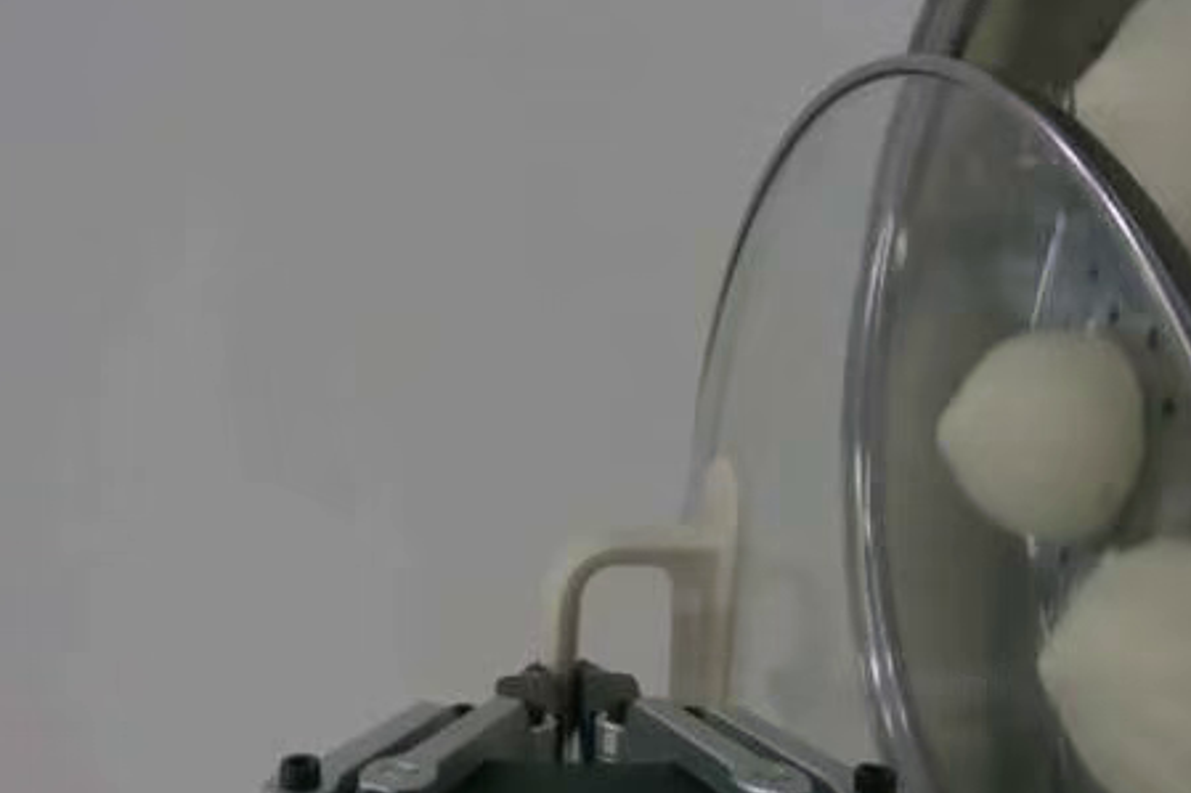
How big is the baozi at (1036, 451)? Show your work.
True span ≈ 7.0 cm
Edges: (993, 518), (1110, 342)
Span in the image = √((1110 − 993)² + (518 − 342)²) = 211 px
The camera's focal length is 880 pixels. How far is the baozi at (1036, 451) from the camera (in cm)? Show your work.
Distance = focal length × true span / span in the image = 880 × 7.0 / 211 = 29.2 cm
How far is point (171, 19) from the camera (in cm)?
51.2
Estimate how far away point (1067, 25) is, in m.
0.268
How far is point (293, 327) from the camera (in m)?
0.527
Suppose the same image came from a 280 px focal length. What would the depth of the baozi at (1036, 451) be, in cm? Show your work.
Distance = focal length × true span / span in the image = 280 × 7.0 / 211 = 9.3 cm
